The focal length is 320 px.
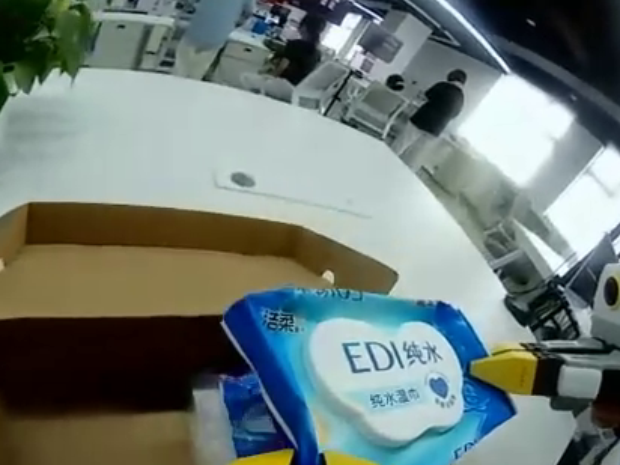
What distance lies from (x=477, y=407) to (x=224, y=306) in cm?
17.7

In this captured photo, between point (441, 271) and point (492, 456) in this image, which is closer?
point (492, 456)

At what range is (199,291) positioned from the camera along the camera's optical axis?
207 mm

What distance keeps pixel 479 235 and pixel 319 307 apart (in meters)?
4.021

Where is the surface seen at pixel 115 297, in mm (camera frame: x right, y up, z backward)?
(-119, -33, -164)

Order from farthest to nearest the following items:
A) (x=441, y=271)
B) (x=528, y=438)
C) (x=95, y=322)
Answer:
(x=441, y=271) > (x=528, y=438) > (x=95, y=322)

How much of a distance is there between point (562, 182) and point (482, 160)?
4.334 feet

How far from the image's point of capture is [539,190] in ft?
11.930

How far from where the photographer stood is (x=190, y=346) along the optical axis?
180 mm

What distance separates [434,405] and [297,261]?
0.780ft

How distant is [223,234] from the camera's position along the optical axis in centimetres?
32.1

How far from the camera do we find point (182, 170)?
1.448ft

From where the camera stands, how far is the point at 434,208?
0.888 m

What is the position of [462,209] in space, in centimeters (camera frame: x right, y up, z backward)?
(212.7, 40.4, -411.4)

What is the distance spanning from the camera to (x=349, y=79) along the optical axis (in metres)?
3.330

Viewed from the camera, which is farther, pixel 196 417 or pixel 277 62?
pixel 277 62

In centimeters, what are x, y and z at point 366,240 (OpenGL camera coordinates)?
(9.4, -1.1, -52.4)

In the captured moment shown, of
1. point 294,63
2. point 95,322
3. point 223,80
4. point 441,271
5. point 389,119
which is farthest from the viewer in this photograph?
point 389,119

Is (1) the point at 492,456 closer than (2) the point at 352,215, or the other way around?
(1) the point at 492,456

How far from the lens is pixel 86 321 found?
5.27 inches

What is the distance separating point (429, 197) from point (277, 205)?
0.634 m

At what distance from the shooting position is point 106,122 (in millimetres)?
466

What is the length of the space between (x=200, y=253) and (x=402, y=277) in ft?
1.064
